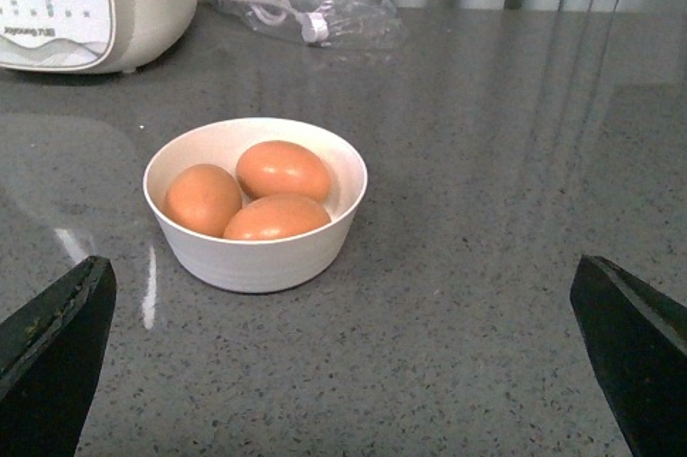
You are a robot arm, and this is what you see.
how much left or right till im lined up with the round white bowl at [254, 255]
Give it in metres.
Roughly 0.024 metres left.
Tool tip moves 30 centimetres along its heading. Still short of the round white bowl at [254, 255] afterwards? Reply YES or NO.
NO.
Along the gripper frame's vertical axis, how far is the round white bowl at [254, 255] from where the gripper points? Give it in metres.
Move 0.106 metres down.
